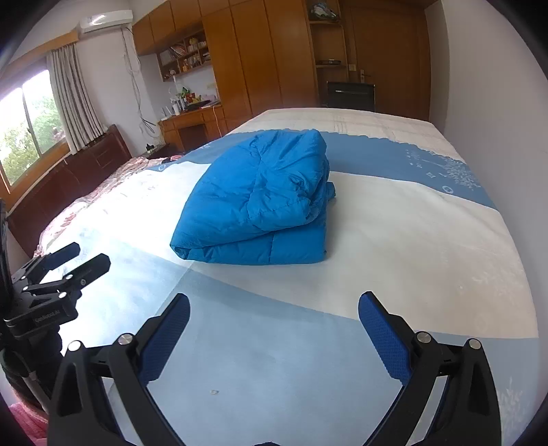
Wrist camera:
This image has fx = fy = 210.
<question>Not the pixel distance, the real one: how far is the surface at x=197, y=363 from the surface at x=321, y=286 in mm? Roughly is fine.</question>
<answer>155 millimeters.</answer>
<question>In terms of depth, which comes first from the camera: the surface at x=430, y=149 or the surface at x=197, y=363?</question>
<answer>The surface at x=197, y=363.</answer>
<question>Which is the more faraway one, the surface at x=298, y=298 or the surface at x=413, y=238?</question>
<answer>The surface at x=413, y=238.</answer>
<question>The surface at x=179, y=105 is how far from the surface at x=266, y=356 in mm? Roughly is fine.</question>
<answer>3218 millimeters.</answer>
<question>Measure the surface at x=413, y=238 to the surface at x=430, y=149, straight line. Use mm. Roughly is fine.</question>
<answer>526 millimeters.</answer>
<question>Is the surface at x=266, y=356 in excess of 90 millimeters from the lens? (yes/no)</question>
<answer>Yes.</answer>
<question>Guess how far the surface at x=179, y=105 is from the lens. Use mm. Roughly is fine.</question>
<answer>2382 millimeters.</answer>
